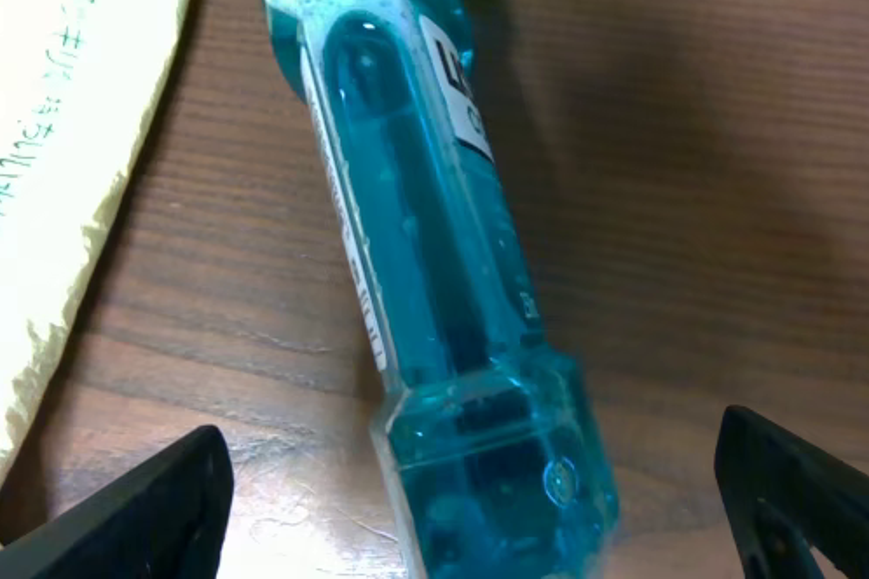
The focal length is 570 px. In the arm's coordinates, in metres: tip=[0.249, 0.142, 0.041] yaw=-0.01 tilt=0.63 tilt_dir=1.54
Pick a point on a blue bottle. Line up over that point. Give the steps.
Blue bottle: pixel (496, 471)
Spot straight below the gripper: (457, 470)
Error right in the picture ≈ 0.005 m
Error up in the picture ≈ 0.002 m
Picture right, in the arm's axes = (cos(yaw), sin(yaw)) = (cos(-0.01), sin(-0.01)) = (1.000, -0.010)
Picture up, in the arm's axes = (-sin(yaw), cos(yaw)) = (0.010, 1.000)
Move = error right × picture right + error up × picture up = 0.005 × (1.000, -0.010) + 0.002 × (0.010, 1.000) = (0.005, 0.002) m
Target = tip + move = (0.249, 0.142) + (0.005, 0.002) = (0.254, 0.144) m
Distance to move = √(0.005² + 0.002²) = 0.005 m
Lined up before the move (within 0.02 m)? 0.005 < 0.02, so yes
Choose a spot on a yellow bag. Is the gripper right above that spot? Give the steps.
Yellow bag: pixel (42, 28)
Spot straight below the gripper: (457, 470)
Error right in the picture ≈ -0.102 m
Error up in the picture ≈ 0.097 m
Picture right, in the arm's axes = (cos(yaw), sin(yaw)) = (cos(-0.01), sin(-0.01)) = (1.000, -0.010)
Picture up, in the arm's axes = (-sin(yaw), cos(yaw)) = (0.010, 1.000)
Move = error right × picture right + error up × picture up = -0.102 × (1.000, -0.010) + 0.097 × (0.010, 1.000) = (-0.101, 0.098) m
Target = tip + move = (0.249, 0.142) + (-0.101, 0.098) = (0.148, 0.240) m
Distance to move = √((-0.101)² + 0.098²) = 0.141 m
Lined up (within 0.02 m)? 0.141 ≥ 0.02, so no
